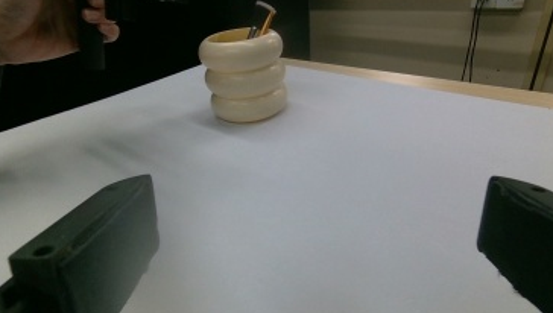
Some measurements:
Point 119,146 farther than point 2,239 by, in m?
0.124 meters

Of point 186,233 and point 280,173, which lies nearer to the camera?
point 186,233

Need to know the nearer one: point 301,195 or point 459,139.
point 301,195

